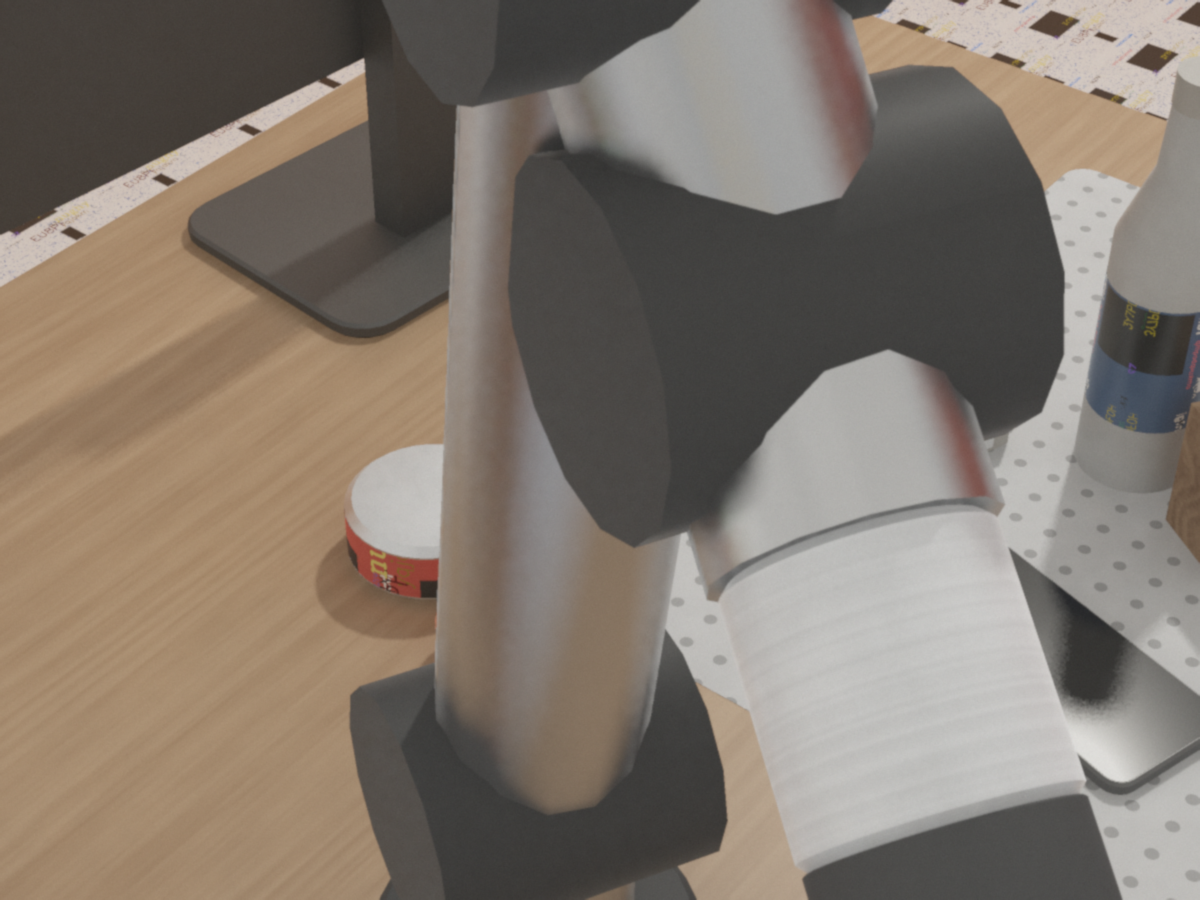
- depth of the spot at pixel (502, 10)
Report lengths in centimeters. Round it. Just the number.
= 49
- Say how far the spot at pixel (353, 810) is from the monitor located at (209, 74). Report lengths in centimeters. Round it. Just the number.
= 42
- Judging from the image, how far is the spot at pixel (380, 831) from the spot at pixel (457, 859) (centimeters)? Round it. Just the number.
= 9
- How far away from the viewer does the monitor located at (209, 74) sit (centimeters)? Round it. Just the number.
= 118
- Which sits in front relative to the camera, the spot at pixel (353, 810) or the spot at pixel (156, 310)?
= spot at pixel (353, 810)
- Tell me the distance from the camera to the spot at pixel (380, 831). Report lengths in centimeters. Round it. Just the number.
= 86
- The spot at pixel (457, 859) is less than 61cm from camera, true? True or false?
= False
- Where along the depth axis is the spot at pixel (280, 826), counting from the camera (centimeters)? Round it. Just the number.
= 98
